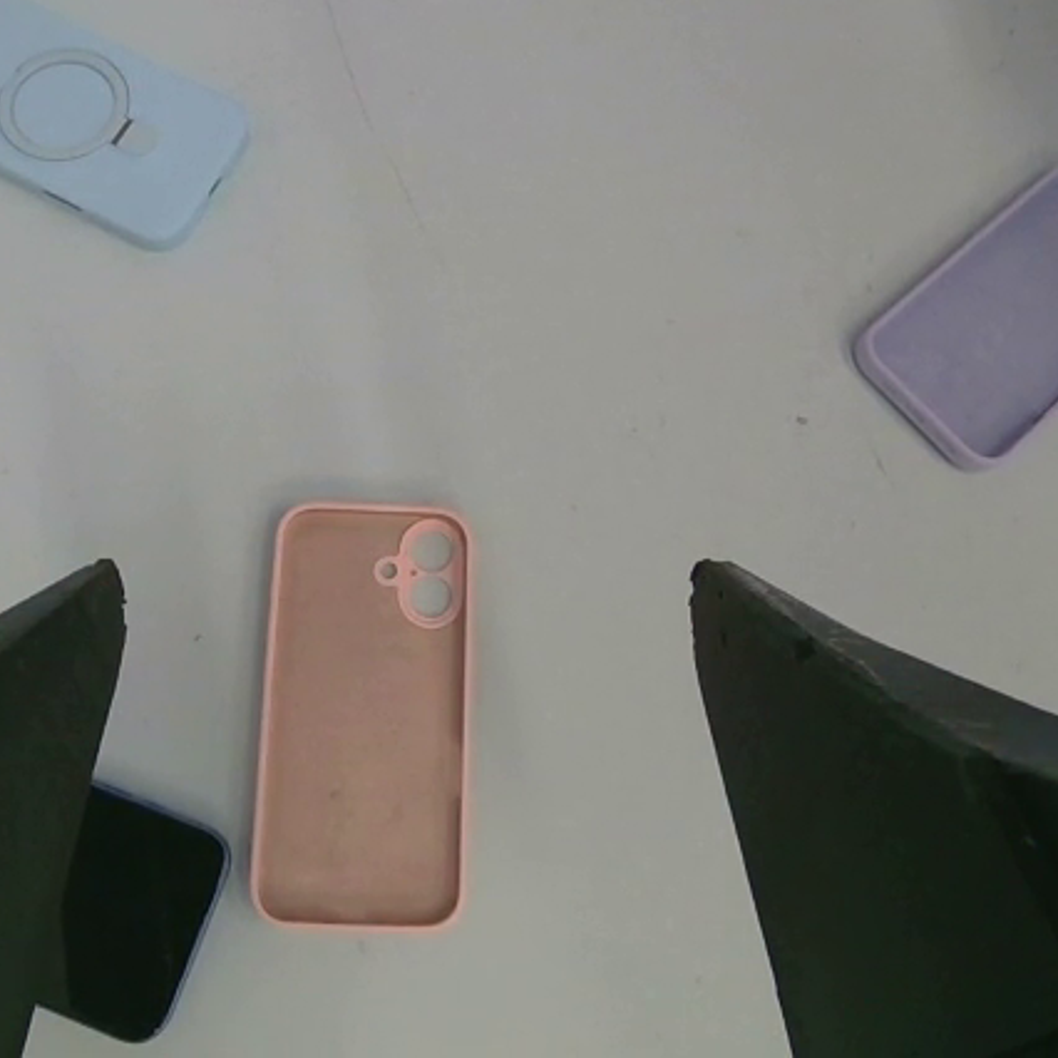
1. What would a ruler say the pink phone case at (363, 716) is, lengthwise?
about 15.1 cm
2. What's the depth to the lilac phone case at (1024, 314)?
about 41.2 cm
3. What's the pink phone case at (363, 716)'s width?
about 7.6 cm
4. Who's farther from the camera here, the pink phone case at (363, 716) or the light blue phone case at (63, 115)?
the light blue phone case
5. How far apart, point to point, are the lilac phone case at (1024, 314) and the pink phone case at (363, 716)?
about 32.6 cm
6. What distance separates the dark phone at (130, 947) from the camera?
about 32.8 cm
